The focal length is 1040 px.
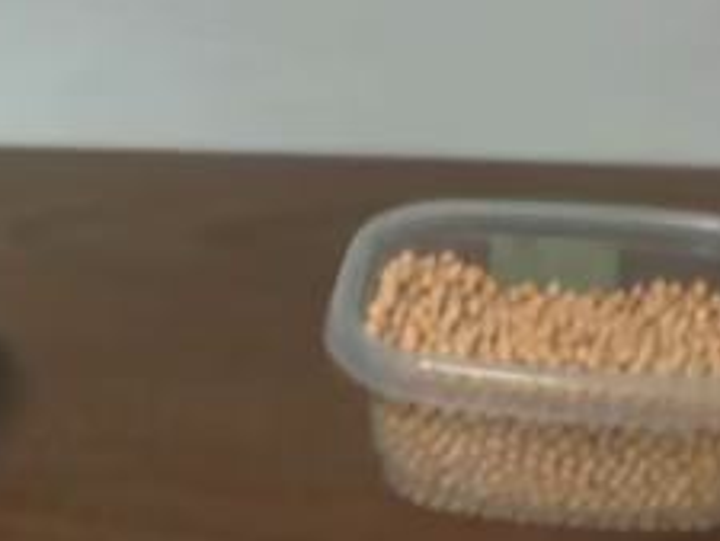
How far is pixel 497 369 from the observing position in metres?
0.297

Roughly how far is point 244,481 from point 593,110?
33.6 centimetres

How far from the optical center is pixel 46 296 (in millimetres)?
487

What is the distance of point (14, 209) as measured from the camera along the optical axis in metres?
0.569

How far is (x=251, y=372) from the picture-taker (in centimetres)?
42.7

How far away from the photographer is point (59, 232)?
54.4 cm

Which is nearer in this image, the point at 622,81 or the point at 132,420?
the point at 132,420

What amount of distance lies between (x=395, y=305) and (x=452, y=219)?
54 mm

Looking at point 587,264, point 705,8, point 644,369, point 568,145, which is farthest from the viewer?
point 568,145

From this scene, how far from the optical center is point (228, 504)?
1.171 feet

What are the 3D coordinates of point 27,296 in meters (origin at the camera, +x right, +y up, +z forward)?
(-0.155, -0.013, 0.488)

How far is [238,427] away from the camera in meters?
0.394

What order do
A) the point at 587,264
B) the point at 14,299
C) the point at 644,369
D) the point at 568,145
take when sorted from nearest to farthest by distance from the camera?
the point at 644,369 → the point at 587,264 → the point at 14,299 → the point at 568,145

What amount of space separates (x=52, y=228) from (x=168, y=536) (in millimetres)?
252

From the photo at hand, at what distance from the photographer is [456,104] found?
0.608 meters

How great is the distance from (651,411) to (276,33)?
0.376 meters

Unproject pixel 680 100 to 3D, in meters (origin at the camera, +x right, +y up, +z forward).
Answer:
(0.181, 0.095, 0.593)

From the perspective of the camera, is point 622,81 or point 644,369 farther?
point 622,81

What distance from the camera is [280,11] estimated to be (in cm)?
59.2

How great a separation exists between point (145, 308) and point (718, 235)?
249 mm

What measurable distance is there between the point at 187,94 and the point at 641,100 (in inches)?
10.29

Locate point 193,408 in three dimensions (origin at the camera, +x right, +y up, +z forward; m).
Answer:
(-0.065, -0.054, 0.405)

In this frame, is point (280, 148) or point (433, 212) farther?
point (280, 148)
